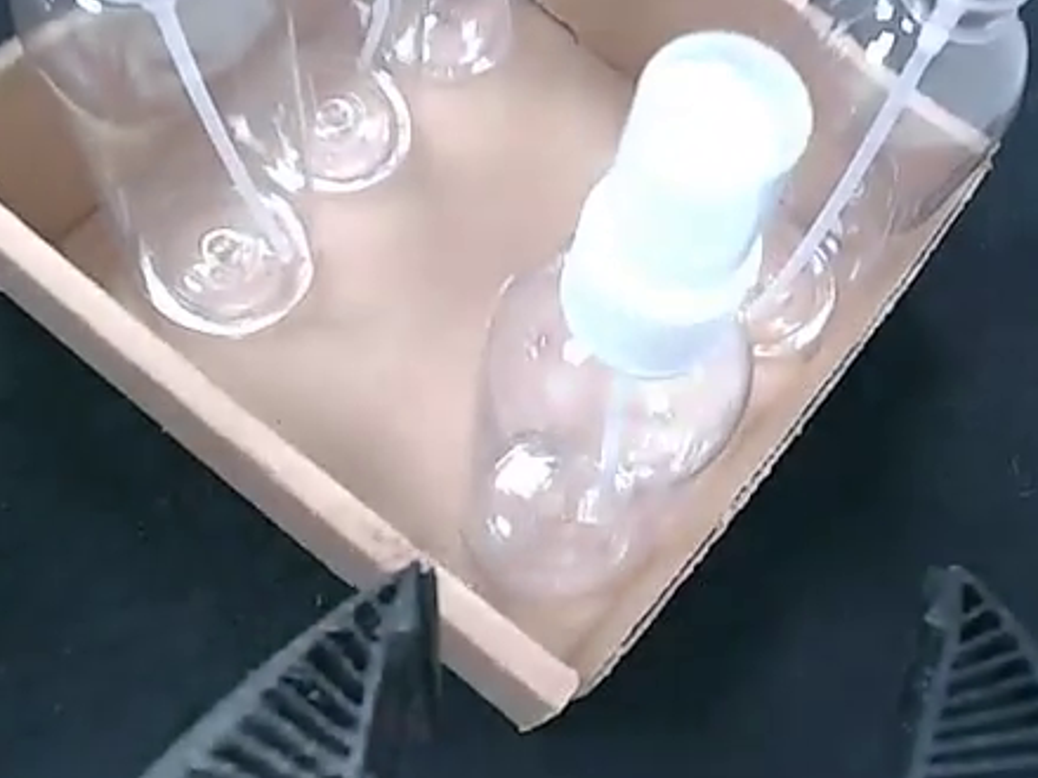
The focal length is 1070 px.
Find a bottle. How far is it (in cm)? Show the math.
Position in the image: (152, 24)
Endpoints: (79, 139), (295, 78)
Size in the image = √((295 − 79)² + (139 − 78)²) = 224 px
Physical size ≈ 3.6 cm
Depth = focal length × physical size ÷ size in the image = 1070 × 3.6 ÷ 224 = 17.2 cm
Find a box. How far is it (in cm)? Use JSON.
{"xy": [336, 416], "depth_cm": 23.3}
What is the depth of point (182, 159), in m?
0.184
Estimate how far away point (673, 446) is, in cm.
14.9
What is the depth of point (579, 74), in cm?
26.9
